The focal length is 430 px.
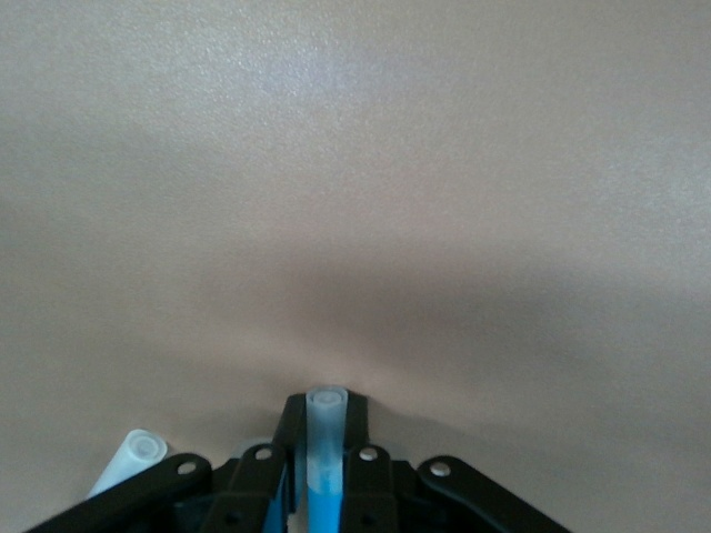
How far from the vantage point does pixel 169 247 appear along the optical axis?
0.148 m

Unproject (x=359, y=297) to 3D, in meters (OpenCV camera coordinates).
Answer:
(0.000, 0.010, 0.148)

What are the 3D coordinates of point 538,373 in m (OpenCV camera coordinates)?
(0.063, 0.037, 0.151)

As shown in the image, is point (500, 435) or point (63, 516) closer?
point (63, 516)

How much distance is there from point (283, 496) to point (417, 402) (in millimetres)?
58

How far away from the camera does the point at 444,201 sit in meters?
0.142

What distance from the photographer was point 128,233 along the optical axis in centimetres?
14.7

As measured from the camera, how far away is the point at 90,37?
0.448 ft

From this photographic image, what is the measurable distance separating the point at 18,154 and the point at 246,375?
108 mm

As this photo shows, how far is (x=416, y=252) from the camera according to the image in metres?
0.145

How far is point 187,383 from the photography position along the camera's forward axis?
15.6 centimetres

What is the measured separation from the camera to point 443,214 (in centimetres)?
14.2

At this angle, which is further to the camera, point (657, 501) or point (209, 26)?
point (657, 501)

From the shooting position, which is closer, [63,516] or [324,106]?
[63,516]

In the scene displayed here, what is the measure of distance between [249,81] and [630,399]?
0.170 m

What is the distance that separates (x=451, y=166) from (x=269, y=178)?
0.060 metres

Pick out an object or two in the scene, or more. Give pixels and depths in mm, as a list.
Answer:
- blue marker (326, 466): 142 mm

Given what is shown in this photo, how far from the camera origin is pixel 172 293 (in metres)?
0.150
